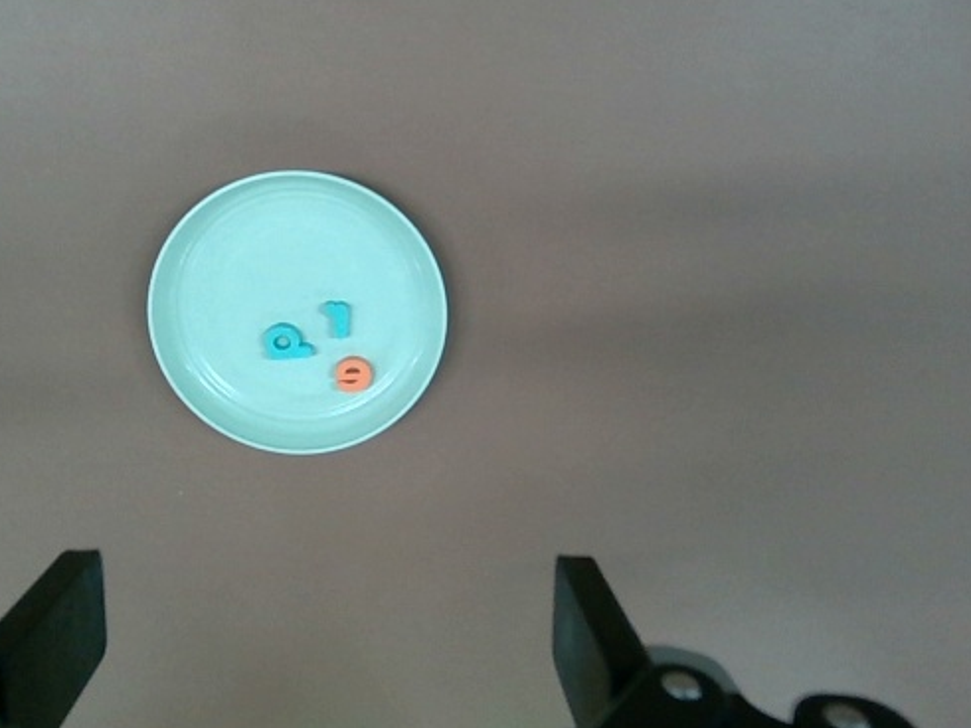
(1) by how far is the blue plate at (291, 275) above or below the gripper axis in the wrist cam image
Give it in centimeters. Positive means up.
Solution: 3.0
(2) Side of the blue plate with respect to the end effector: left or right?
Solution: left
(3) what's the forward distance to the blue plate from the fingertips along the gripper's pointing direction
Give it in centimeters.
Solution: 36.6
